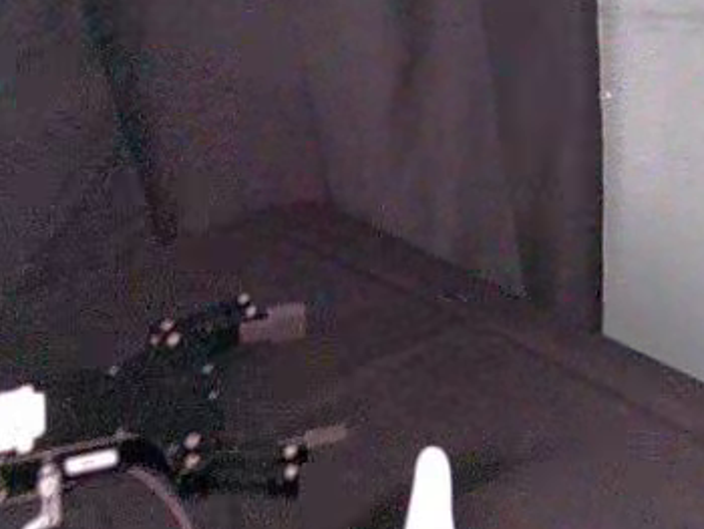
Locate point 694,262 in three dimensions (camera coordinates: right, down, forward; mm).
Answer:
(369, -2, 841)

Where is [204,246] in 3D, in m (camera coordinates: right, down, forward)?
(-0.151, -0.018, 0.816)

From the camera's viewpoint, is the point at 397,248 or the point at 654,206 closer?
the point at 397,248

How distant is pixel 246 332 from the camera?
1.353 feet

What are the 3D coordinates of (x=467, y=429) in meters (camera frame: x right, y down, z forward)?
(0.073, 0.105, 0.500)

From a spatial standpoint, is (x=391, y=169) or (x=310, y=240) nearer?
(x=310, y=240)

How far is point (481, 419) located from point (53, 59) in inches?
19.69

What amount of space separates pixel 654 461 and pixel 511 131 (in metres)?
0.504

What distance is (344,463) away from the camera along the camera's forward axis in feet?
1.599

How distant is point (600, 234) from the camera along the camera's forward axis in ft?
2.994

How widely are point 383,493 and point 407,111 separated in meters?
0.506

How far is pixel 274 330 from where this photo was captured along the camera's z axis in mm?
415

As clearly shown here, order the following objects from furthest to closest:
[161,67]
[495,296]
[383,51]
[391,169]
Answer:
1. [391,169]
2. [383,51]
3. [161,67]
4. [495,296]

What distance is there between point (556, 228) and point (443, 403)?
0.437 metres

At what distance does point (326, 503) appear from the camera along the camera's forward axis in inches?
18.00

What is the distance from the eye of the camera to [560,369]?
0.537 m

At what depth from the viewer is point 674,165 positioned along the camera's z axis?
0.820 meters

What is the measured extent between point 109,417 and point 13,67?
464mm

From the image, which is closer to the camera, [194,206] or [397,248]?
[397,248]

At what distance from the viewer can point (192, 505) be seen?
471 mm

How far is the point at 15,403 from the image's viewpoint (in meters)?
0.358

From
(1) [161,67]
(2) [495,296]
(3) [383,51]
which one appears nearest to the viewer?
(2) [495,296]

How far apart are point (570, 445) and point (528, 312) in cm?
15.7
